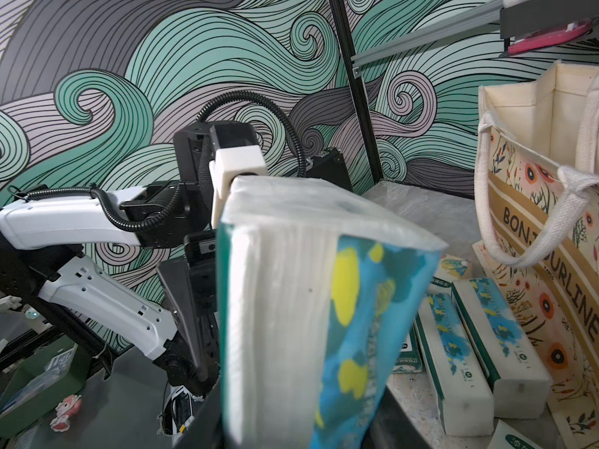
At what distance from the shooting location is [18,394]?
63.9cm

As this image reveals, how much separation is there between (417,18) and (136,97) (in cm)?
67.4

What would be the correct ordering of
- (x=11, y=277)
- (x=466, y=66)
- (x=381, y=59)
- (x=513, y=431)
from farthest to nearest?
(x=381, y=59) → (x=466, y=66) → (x=11, y=277) → (x=513, y=431)

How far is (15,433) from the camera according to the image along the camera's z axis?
0.600 meters

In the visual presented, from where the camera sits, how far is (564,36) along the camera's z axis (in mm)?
324

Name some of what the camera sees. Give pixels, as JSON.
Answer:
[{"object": "pack", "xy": [298, 311]}]

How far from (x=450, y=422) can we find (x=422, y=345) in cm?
8.3

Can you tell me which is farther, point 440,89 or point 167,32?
point 440,89

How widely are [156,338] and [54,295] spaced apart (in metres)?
0.153

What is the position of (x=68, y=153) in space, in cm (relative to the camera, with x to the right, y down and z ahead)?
(-50.9, -14.5, 54.3)

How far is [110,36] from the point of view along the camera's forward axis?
1.707 ft

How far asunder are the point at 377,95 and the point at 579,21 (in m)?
0.525

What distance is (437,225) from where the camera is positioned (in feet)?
2.119

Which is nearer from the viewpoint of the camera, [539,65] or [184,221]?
[184,221]

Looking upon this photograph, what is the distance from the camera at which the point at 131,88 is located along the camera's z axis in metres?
0.562

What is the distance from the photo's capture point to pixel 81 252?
0.383 m

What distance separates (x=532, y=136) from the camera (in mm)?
361

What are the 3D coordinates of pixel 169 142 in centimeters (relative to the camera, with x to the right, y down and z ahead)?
(-32.8, -19.1, 62.4)
